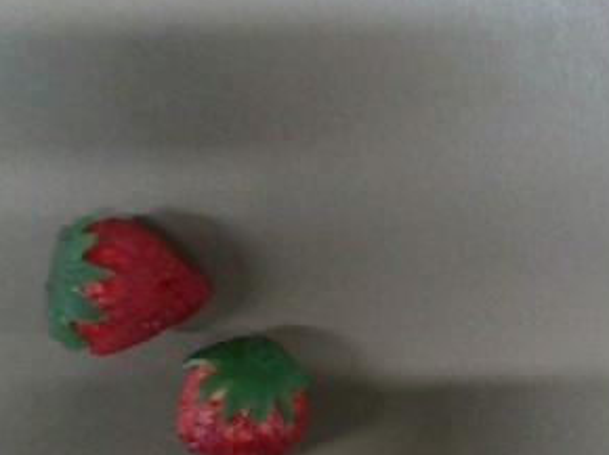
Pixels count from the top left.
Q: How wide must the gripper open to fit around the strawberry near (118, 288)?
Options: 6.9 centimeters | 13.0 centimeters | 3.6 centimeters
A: 3.6 centimeters
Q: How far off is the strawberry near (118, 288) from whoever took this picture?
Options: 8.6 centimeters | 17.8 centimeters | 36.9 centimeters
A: 17.8 centimeters
